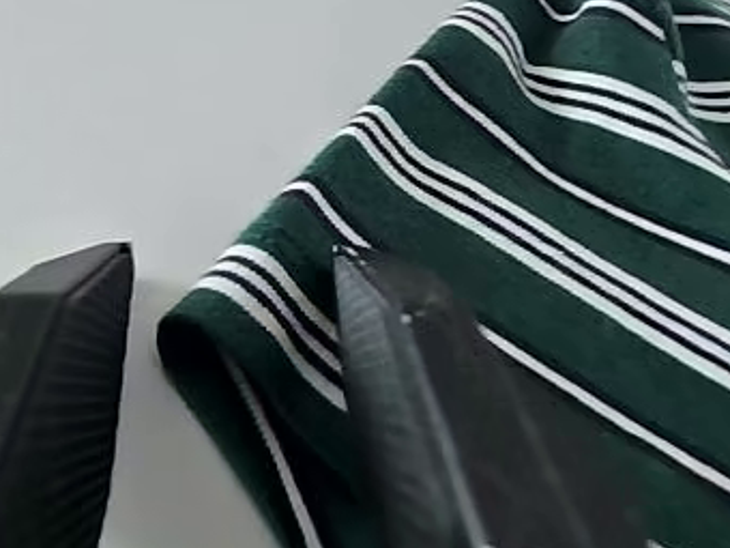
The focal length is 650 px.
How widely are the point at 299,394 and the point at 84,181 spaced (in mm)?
52

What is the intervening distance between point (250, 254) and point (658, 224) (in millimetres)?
75

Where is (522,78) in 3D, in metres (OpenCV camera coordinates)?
(0.031, -0.039, 0.135)

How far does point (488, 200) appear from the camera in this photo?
122 mm

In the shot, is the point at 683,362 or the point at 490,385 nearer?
the point at 490,385

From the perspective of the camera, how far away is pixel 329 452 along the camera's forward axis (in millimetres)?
91

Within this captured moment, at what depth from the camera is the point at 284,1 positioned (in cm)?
13.8

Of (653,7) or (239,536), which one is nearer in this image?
(239,536)

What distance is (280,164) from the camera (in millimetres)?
118

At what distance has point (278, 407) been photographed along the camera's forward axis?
3.59 inches

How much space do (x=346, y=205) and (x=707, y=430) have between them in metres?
0.065

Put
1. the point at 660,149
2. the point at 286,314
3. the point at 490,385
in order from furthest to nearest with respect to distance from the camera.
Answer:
1. the point at 660,149
2. the point at 286,314
3. the point at 490,385

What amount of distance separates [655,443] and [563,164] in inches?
1.99

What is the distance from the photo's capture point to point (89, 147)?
0.352ft

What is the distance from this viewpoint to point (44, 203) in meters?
0.100

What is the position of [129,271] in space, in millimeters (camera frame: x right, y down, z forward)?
(-32, 0, 86)

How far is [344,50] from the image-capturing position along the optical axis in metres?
0.137

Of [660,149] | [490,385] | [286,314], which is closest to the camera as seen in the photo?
[490,385]

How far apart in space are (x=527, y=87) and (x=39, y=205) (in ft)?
0.315

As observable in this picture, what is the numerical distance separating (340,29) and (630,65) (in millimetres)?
59

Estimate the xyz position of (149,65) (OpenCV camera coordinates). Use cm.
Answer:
(-4.1, -4.0, 11.9)

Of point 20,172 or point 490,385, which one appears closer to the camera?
point 490,385

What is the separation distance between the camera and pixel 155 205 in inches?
4.20
